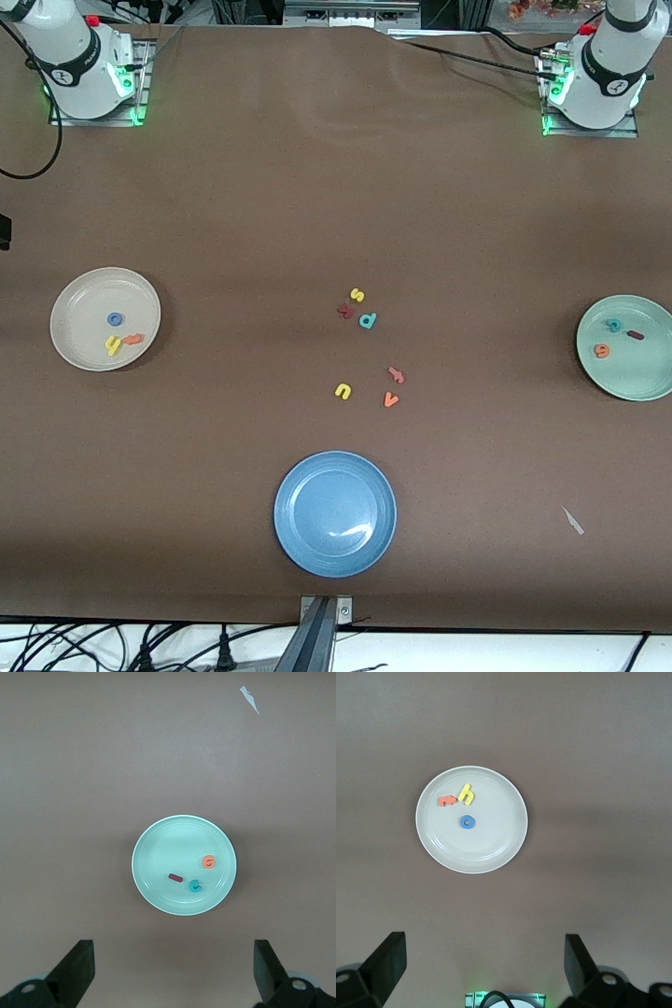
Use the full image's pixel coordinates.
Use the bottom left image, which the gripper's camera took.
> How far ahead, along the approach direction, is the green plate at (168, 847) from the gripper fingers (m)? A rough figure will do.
0.37 m.
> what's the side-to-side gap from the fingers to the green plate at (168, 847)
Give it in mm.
Left 36 mm.
